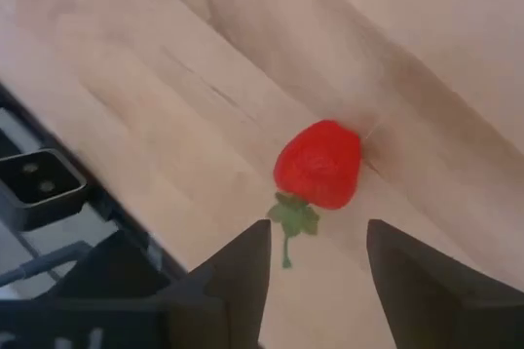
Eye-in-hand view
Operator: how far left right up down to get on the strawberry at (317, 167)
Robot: left by 0 mm and up by 10 mm
